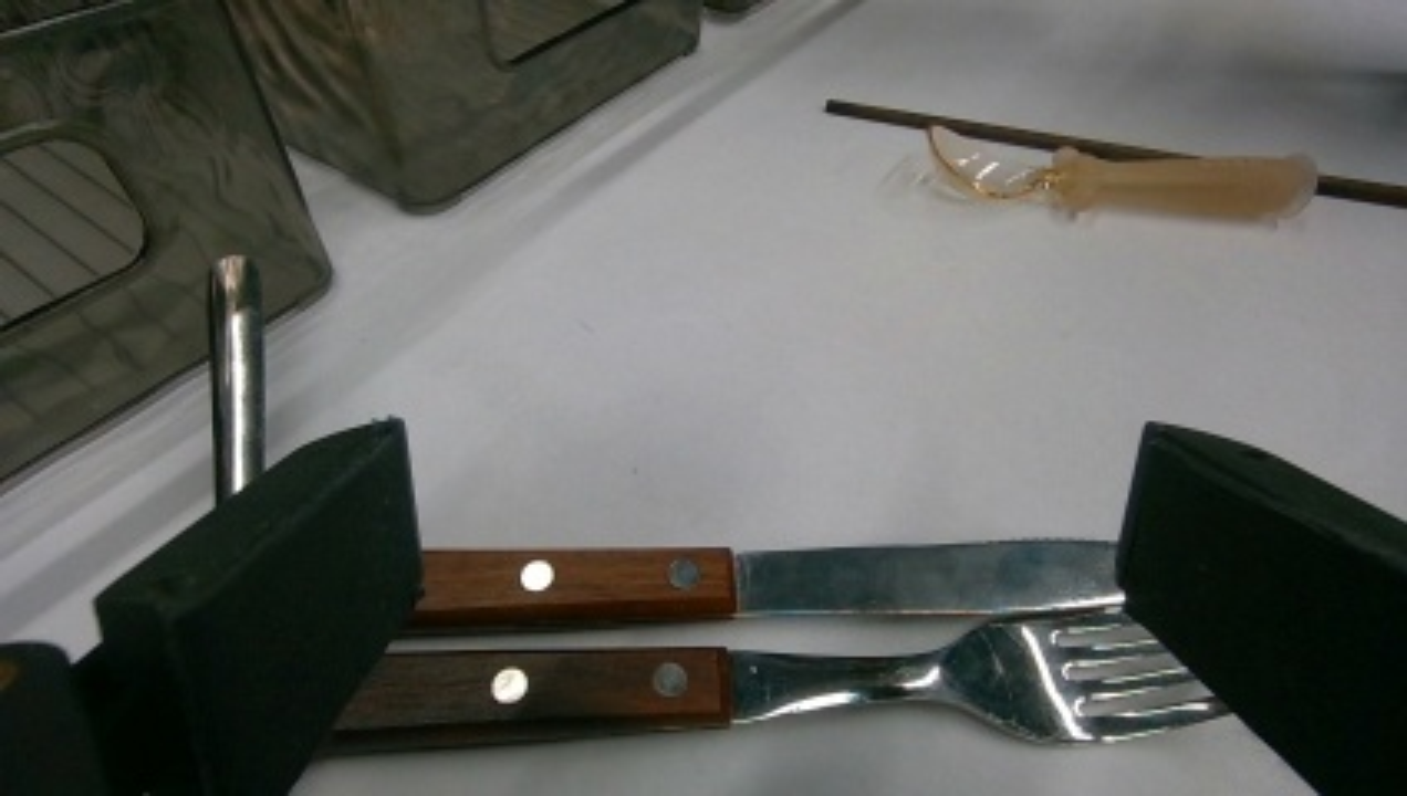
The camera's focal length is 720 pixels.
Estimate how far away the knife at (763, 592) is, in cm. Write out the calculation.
Real size ≈ 1.2 cm
Opposite edges: (763, 552), (764, 615)
Size in pixels = √((764 − 763)² + (615 − 552)²) = 63 px
Depth = focal length × real size ÷ size in pixels = 720 × 1.2 ÷ 63 = 13.7 cm
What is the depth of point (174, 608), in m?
0.050
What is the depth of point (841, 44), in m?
0.305
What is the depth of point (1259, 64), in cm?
32.4
